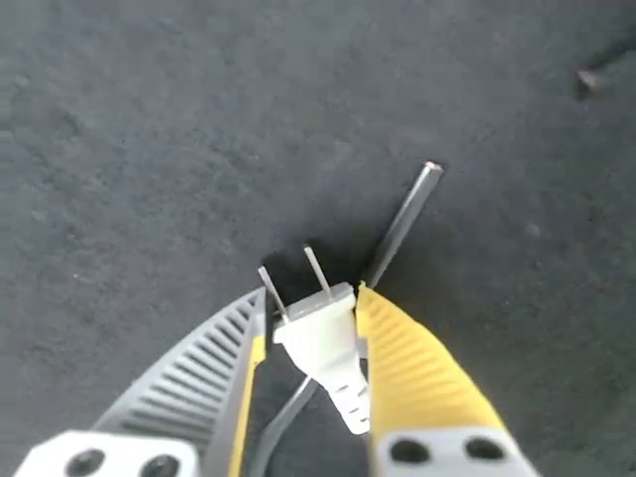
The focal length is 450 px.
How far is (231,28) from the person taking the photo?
105 millimetres

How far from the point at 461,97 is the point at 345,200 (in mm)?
39

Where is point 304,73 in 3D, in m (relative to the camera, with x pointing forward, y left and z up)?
(0.110, 0.001, 0.039)

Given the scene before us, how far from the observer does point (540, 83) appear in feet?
0.36

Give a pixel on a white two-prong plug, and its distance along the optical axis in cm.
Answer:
(324, 343), 12.5 cm

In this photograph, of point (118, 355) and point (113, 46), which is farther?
point (118, 355)

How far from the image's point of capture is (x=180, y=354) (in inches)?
3.88

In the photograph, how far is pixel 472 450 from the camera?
0.08 m

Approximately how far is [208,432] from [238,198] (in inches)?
2.44

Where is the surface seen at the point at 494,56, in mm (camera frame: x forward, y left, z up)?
(108, -44, 42)

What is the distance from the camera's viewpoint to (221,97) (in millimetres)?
112

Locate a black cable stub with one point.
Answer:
(401, 224)

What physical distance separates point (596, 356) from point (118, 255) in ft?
0.50

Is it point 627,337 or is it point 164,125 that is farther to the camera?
point 627,337

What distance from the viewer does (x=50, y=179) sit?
0.398ft

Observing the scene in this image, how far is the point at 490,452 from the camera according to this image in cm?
7.6

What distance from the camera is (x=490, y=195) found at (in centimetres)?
12.3

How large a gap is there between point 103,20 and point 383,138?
7.2 centimetres

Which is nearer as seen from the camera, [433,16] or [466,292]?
[433,16]
